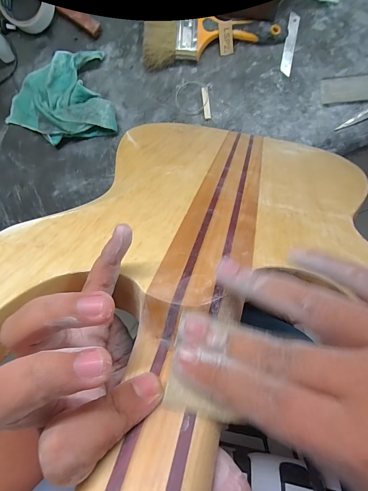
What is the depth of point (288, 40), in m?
0.470
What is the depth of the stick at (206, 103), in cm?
47.5
